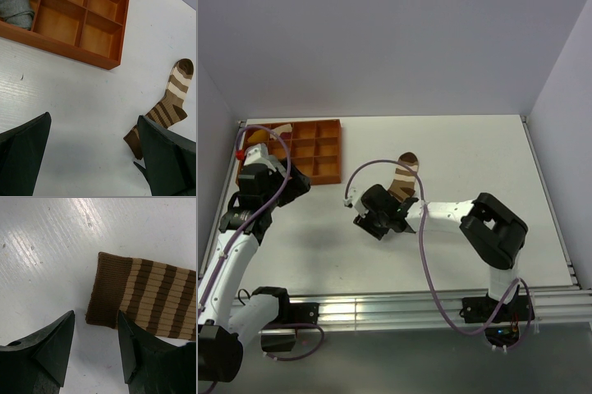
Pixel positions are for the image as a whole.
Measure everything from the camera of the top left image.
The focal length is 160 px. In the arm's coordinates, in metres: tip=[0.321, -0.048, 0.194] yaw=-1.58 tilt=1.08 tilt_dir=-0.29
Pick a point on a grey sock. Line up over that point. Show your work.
Grey sock: at (11, 10)
Going straight down, the gripper lands at: (54, 118)
Gap right in the picture ≈ -0.086 m
Gap up in the picture ≈ 0.168 m
Picture right, in the arm's axes = (cos(yaw), sin(yaw)) = (cos(-1.58), sin(-1.58)) = (-0.009, -1.000)
Picture up, in the arm's axes = (-sin(yaw), cos(yaw)) = (1.000, -0.009)
Move = gap right × picture right + gap up × picture up = -0.086 × (-0.009, -1.000) + 0.168 × (1.000, -0.009) = (0.169, 0.084) m
Target = tip + move = (0.321, -0.048) + (0.169, 0.084) = (0.490, 0.036) m
Length of the move = √(0.169² + 0.084²) = 0.189 m
Lined up already (within 0.02 m)? 0.189 ≥ 0.02, so no
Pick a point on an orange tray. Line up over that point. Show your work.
Orange tray: at (52, 43)
Going straight down, the gripper lands at: (54, 118)
Gap right in the picture ≈ -0.019 m
Gap up in the picture ≈ 0.131 m
Picture right, in the arm's axes = (cos(yaw), sin(yaw)) = (cos(-1.58), sin(-1.58)) = (-0.009, -1.000)
Picture up, in the arm's axes = (-sin(yaw), cos(yaw)) = (1.000, -0.009)
Move = gap right × picture right + gap up × picture up = -0.019 × (-0.009, -1.000) + 0.131 × (1.000, -0.009) = (0.131, 0.018) m
Target = tip + move = (0.321, -0.048) + (0.131, 0.018) = (0.452, -0.030) m
Length of the move = √(0.131² + 0.018²) = 0.132 m
Lined up already (within 0.02 m)? 0.132 ≥ 0.02, so no
